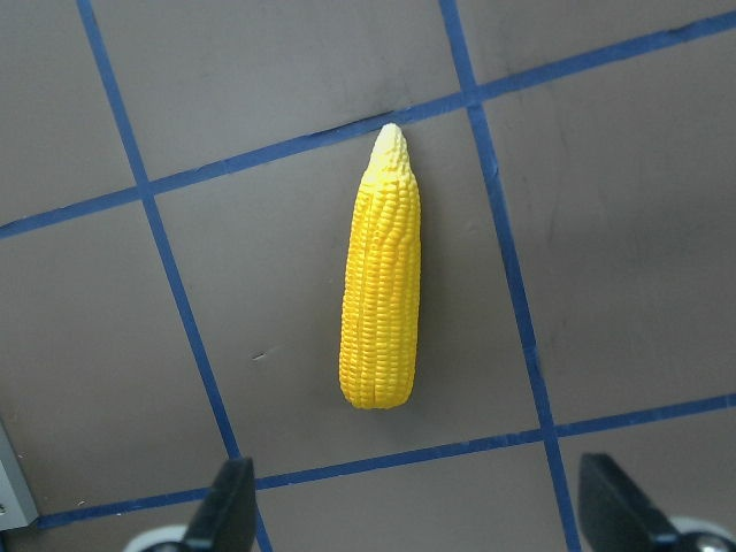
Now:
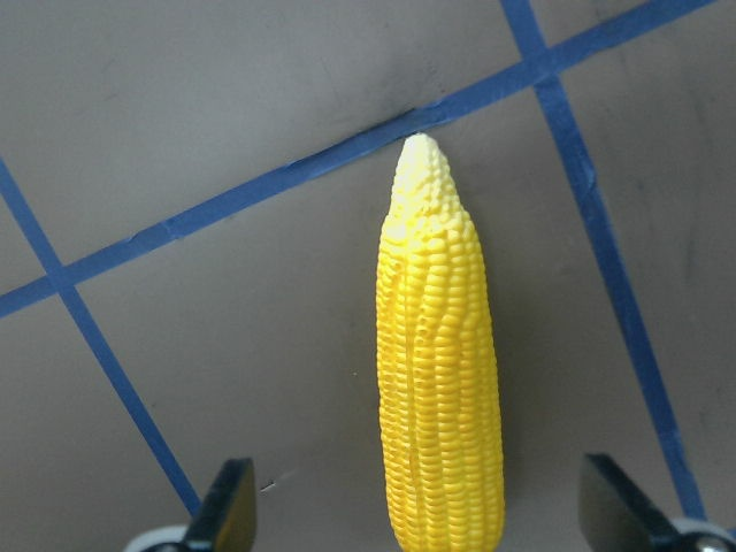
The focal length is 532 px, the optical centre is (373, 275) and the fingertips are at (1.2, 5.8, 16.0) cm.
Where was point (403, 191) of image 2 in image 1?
[377, 155]
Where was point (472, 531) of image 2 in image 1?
[390, 379]
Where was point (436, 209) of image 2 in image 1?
[394, 168]
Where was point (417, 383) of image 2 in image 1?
[368, 273]
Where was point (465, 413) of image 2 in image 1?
[395, 296]
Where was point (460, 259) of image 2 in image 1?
[404, 199]
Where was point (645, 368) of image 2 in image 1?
[518, 300]
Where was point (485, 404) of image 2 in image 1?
[409, 295]
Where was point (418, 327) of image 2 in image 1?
[373, 237]
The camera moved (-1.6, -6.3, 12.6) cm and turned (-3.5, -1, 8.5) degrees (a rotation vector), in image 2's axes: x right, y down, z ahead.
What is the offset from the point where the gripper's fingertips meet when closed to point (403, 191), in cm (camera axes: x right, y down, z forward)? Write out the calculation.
In image 1: (377, 155)
Lens distortion: small
Corrected for the turn = (377, 155) rotated by (3.5, 1, -8.5) degrees = (366, 120)
Parallax in y = 120 - 191 = -71 px
Pixels from centre = 120 - 275 = -155 px
Depth = (focal length * move down - pixels from centre * move ahead) / parallax = (532 * (-6.3) - (-155) * 12.6) / (-71) = (-3351.6 - (-1953)) / (-71) = -1398.6 / (-71) = 19.7 cm
Right of the camera = (x - centre x) * depth / focal length = (403 - 373) * 19.7 / 532 = 1.1 cm
Down from the camera = (y - centre y) * depth / focal length = (191 - 275) * 19.7 / 532 = -3.1 cm
Offset = (right, down, depth) - fingertips = (1.1, -3.1, 19.7) - (1.2, 5.8, 16.0) = (-0.1, -8.9, 3.7) cm
Between the fingers? no
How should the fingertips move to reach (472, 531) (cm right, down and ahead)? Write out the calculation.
In image 1: (390, 379)
Lens distortion: small
Corrected for the turn = (390, 379) rotated by (3.5, 1, -8.5) degrees = (412, 342)
Parallax in y = 342 - 531 = -189 px
Pixels from centre = 342 - 275 = 67 px
Depth = (focal length * move down - pixels from centre * move ahead) / parallax = (532 * (-6.3) - 67 * 12.6) / (-189) = (-3351.6 - 844.2) / (-189) = -4195.8 / (-189) = 22.2 cm
Right of the camera = (x - centre x) * depth / focal length = (472 - 373) * 22.2 / 532 = 4.1 cm
Down from the camera = (y - centre y) * depth / focal length = (531 - 275) * 22.2 / 532 = 10.7 cm
Offset = (right, down, depth) - fingertips = (4.1, 10.7, 22.2) - (1.2, 5.8, 16.0) = (2.9, 4.9, 6.2) cm
Between the fingers? no
